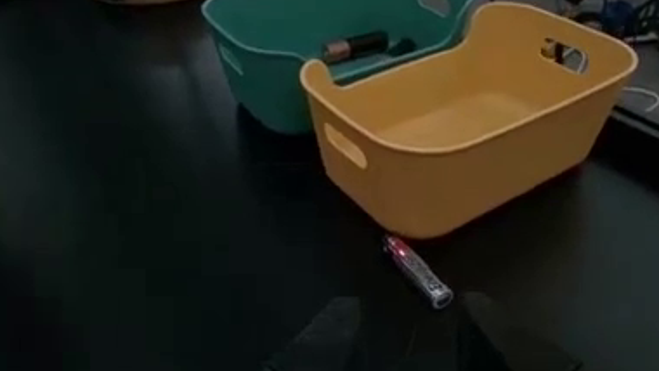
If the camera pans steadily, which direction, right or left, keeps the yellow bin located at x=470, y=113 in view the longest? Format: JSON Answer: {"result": "right"}
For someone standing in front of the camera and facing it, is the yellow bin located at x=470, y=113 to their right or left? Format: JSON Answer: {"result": "left"}
